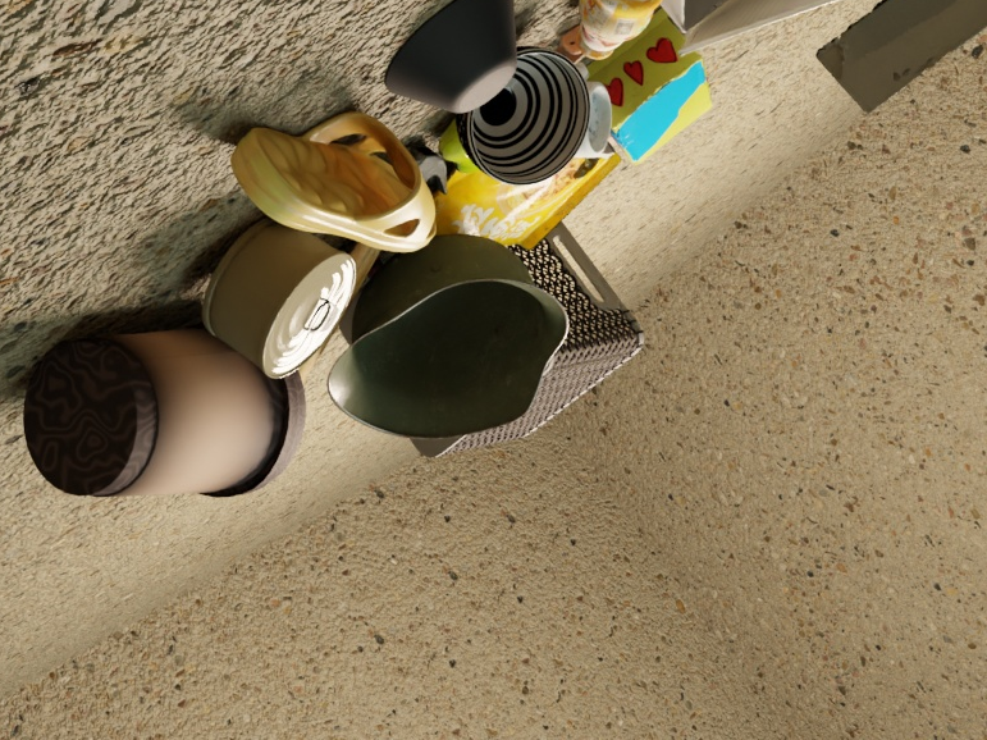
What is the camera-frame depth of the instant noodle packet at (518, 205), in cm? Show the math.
Edges: (435, 196), (596, 187)
Physical span across the view ≈ 17.6 cm
Span in the image = √((596 − 435)² + (196 − 187)²) = 161 px
Focal length ≈ 1170 px
Distance = focal length × physical span ÷ span in the image = 1170 × 17.6 ÷ 161 = 127.9 cm
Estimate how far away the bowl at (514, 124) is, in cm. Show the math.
Edges: (580, 71), (482, 172)
Physical span across the view ≈ 12.4 cm
Span in the image = √((580 − 482)² + (172 − 71)²) = 141 px
Distance = focal length × physical span ÷ span in the image = 1170 × 12.4 ÷ 141 = 102.9 cm
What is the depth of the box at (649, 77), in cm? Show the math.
Edges: (612, 130), (702, 60)
Physical span across the view ≈ 12.6 cm
Span in the image = √((702 − 612)² + (130 − 60)²) = 114 px
Distance = focal length × physical span ÷ span in the image = 1170 × 12.6 ÷ 114 = 129.3 cm
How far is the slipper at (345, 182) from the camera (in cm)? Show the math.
Edges: (231, 155), (434, 205)
Physical span across the view ≈ 16.5 cm
Span in the image = √((434 − 231)² + (205 − 155)²) = 209 px
Distance = focal length × physical span ÷ span in the image = 1170 × 16.5 ÷ 209 = 92.4 cm
